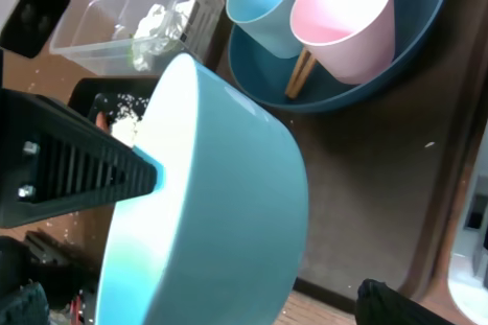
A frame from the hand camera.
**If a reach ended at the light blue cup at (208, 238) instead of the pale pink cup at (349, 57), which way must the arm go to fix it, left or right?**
Right

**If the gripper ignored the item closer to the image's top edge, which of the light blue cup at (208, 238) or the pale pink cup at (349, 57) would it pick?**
The light blue cup

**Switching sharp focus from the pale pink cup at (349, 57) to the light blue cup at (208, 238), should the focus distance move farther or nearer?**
Nearer

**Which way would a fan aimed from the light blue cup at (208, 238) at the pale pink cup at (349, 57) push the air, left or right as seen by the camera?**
Right

